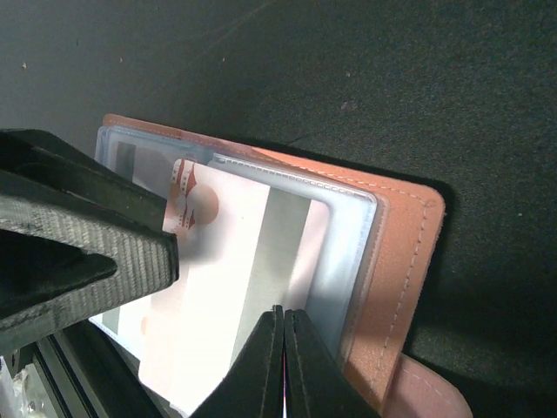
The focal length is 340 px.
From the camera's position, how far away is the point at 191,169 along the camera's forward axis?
0.370 feet

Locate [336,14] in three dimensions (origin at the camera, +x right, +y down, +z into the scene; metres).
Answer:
(0.017, -0.053, 0.092)

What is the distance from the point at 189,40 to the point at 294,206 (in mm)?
86

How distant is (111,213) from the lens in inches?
3.65

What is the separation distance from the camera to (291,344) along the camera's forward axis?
0.075 m

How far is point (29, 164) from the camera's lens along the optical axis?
11.6 cm

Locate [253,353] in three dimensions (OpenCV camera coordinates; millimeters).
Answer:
(-4, 29, 68)

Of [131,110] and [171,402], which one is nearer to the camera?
[171,402]

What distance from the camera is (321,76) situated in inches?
3.75

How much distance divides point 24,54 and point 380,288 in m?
0.320

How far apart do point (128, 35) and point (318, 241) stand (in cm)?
14.4

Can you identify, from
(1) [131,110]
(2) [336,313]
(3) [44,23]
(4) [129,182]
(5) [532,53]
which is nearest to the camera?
(5) [532,53]

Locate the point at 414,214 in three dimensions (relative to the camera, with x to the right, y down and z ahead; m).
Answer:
(0.032, 0.001, 0.077)

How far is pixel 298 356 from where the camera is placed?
0.222 feet

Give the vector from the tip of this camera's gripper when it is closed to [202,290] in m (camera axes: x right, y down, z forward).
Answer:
(-0.027, -0.007, 0.016)

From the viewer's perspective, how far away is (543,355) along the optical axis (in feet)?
0.214

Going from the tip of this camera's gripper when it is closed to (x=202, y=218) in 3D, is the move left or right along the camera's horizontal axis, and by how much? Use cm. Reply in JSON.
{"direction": "left", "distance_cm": 2.6}

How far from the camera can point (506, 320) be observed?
0.226 ft

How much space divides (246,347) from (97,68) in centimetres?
18.0

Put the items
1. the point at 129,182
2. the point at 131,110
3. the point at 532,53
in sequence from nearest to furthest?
the point at 532,53
the point at 129,182
the point at 131,110

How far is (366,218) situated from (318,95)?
0.038 meters

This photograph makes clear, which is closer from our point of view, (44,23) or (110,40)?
(110,40)

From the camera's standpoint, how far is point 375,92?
8.5 cm

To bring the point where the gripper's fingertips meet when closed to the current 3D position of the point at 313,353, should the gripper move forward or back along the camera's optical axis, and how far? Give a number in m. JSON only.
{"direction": "back", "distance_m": 0.028}

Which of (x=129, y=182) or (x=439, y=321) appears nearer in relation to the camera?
(x=439, y=321)

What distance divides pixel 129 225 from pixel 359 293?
63mm

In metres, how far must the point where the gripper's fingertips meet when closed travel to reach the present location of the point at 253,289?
0.014
